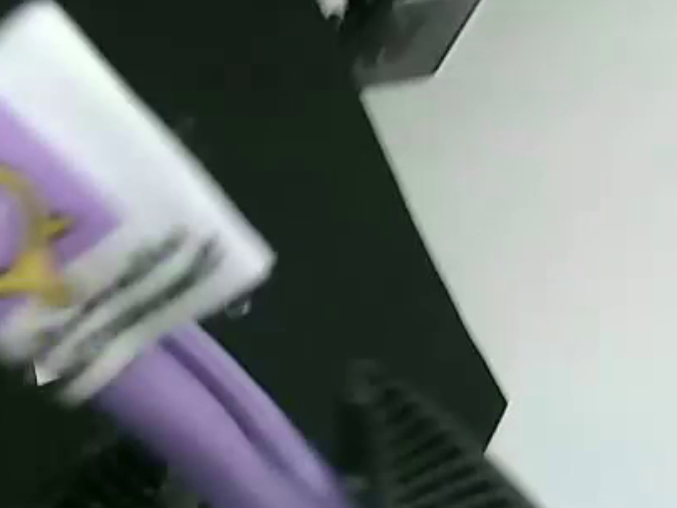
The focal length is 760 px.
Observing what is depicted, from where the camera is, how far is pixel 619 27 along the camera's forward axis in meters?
1.12

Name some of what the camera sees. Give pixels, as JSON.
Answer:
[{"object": "white-and-purple tag", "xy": [46, 262]}, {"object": "purple pull cord", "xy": [223, 425]}]

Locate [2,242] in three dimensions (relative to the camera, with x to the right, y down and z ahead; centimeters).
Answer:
(-3.7, -0.1, 8.3)

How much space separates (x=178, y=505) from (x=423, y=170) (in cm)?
98.8

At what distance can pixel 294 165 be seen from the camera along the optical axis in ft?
1.50

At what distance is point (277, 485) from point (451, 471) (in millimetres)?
24

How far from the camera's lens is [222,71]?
415 mm

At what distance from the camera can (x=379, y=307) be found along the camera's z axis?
0.52m

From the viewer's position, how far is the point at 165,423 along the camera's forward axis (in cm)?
9.6

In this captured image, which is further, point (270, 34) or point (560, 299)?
point (560, 299)

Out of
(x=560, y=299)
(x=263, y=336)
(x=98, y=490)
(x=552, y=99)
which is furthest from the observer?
(x=552, y=99)

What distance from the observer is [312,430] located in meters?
0.46

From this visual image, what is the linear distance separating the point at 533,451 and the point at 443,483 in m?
0.59

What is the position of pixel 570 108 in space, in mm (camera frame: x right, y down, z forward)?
(300, -188, 1020)

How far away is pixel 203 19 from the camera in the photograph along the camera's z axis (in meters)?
0.41

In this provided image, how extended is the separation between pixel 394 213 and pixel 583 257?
34.4 centimetres

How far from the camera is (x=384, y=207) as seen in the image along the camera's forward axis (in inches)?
20.77

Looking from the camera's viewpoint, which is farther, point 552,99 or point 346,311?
point 552,99
